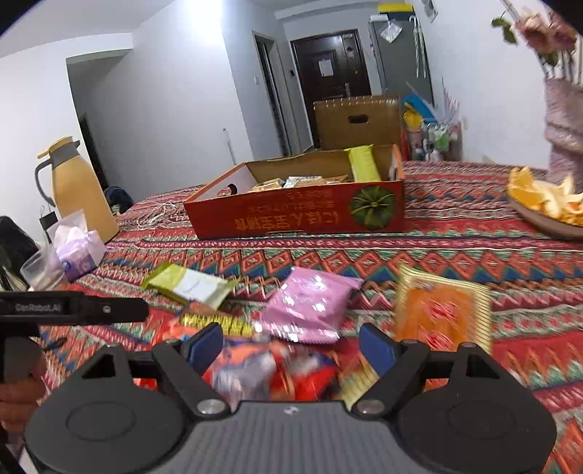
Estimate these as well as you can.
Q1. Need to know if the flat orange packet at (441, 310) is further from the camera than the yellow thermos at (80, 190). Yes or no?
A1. no

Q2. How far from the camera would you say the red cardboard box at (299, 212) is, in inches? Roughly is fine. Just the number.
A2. 14

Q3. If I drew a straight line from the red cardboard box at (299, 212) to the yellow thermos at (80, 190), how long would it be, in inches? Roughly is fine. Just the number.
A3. 22

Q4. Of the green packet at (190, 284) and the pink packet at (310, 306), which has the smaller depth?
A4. pink packet

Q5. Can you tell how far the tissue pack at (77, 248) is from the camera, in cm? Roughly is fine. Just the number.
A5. 43

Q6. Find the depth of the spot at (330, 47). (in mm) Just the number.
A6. 3452

